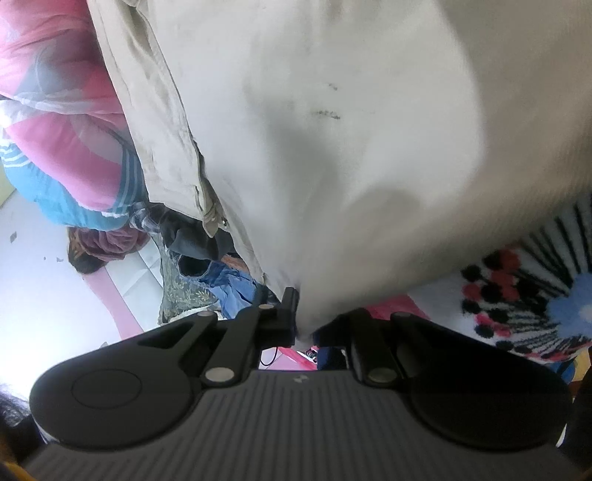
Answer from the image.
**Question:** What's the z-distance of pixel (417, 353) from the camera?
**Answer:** Around 6.8 centimetres.

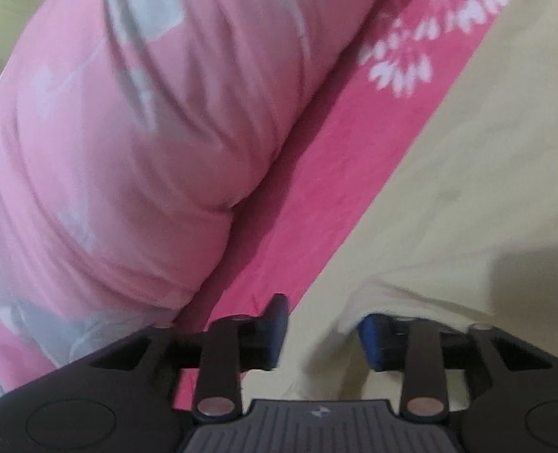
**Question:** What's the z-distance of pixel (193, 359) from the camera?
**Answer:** Around 9.0 centimetres.

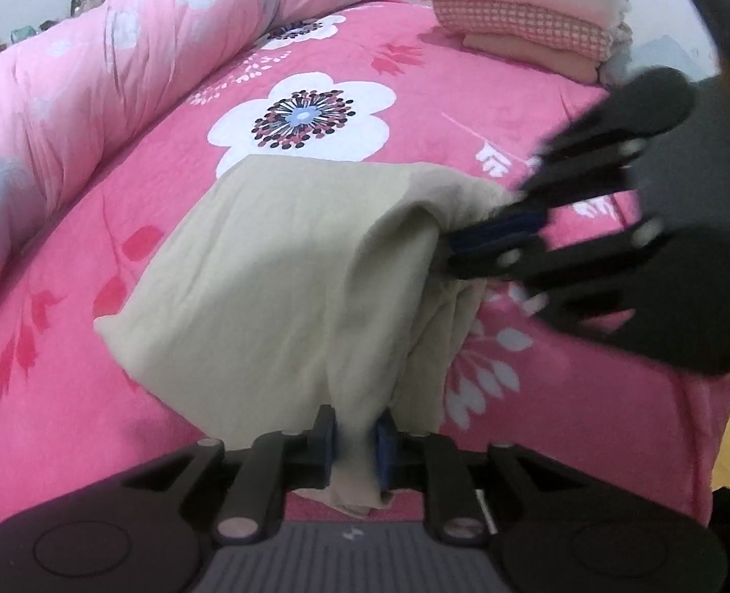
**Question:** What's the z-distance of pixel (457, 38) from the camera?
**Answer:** Around 49.3 centimetres.

